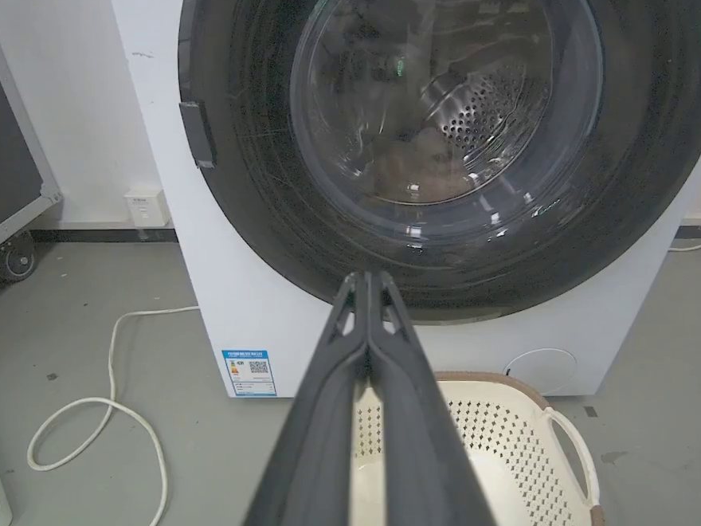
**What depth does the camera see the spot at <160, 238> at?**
1.164 metres

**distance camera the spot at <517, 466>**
0.529 metres

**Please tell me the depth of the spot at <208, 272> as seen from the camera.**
0.514 metres

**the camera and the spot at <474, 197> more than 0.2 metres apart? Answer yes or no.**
yes

